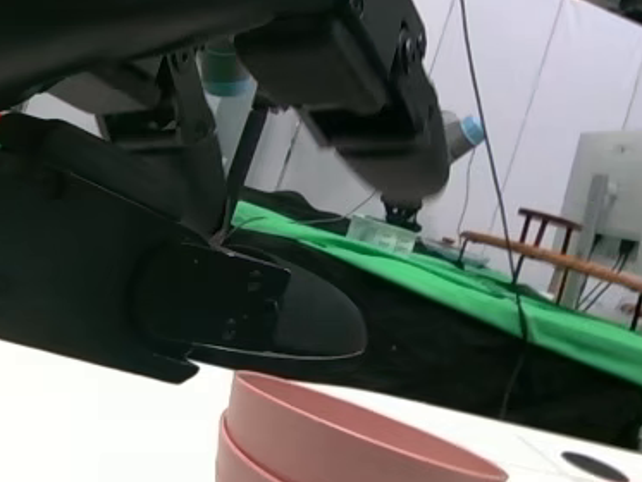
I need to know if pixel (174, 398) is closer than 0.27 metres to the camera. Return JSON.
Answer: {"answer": false}
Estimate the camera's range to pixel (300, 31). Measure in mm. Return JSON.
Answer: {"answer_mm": 117}
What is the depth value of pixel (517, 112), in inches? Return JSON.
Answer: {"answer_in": 95.9}
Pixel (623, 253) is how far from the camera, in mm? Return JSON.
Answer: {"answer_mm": 1697}
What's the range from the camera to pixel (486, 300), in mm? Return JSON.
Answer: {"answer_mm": 1053}
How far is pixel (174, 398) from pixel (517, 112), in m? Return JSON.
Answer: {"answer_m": 2.192}
